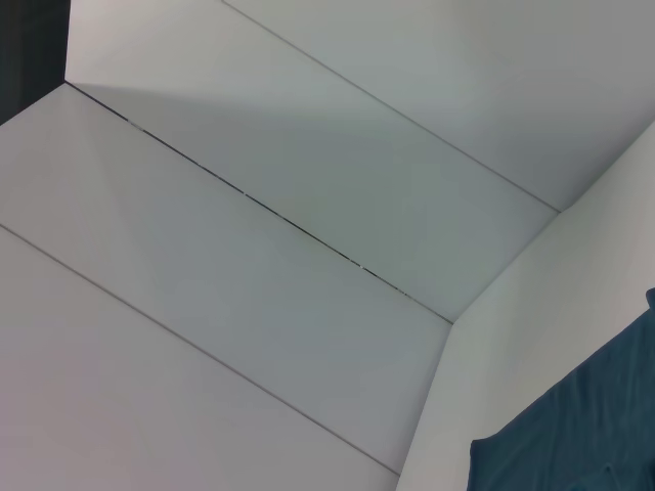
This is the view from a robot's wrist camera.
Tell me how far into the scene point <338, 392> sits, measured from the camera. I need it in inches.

48.9 in.

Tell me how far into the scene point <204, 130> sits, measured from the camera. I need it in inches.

53.7 in.

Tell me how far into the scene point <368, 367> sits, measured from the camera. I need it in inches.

51.4 in.

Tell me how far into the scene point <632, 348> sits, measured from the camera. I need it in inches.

25.3 in.

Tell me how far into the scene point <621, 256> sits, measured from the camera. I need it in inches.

32.0 in.

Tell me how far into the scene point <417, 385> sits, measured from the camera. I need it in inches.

52.3 in.

